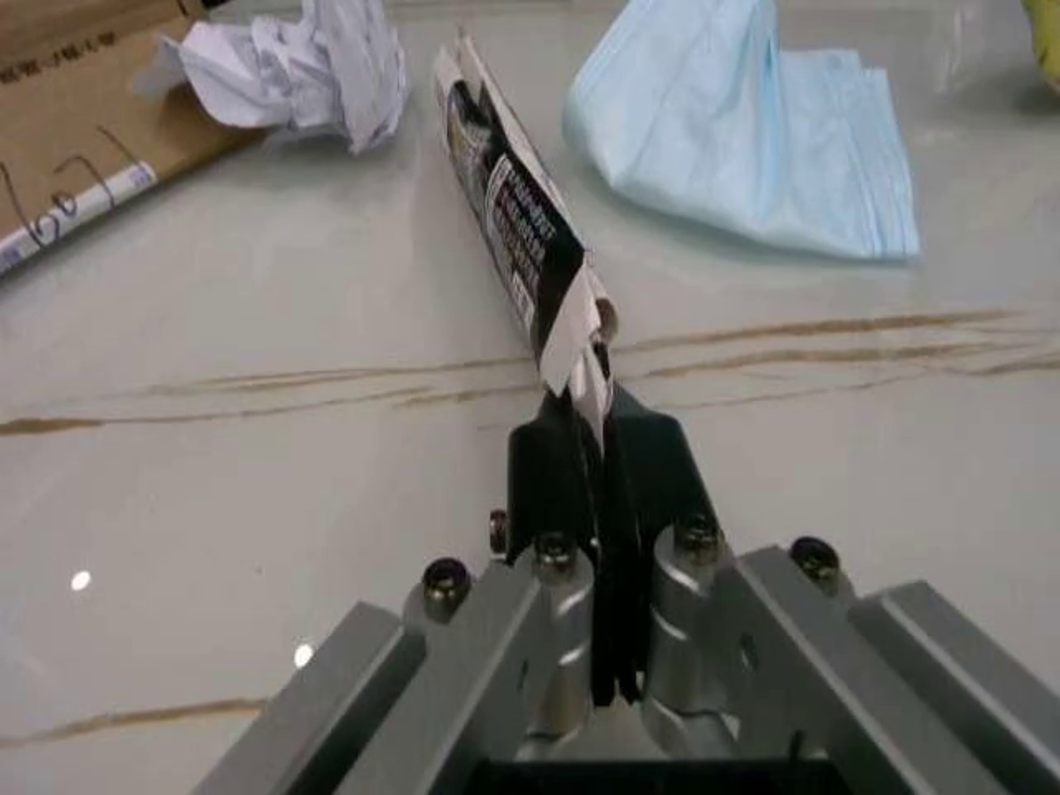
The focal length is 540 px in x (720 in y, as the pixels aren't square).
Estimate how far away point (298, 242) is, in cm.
22.3
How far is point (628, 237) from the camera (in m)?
0.203
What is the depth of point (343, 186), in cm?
25.1
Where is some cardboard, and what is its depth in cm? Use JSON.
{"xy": [86, 144], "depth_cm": 24.1}
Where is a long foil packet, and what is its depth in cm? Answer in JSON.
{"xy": [542, 260], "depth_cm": 13.7}
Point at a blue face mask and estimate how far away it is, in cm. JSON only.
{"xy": [726, 131], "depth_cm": 20.2}
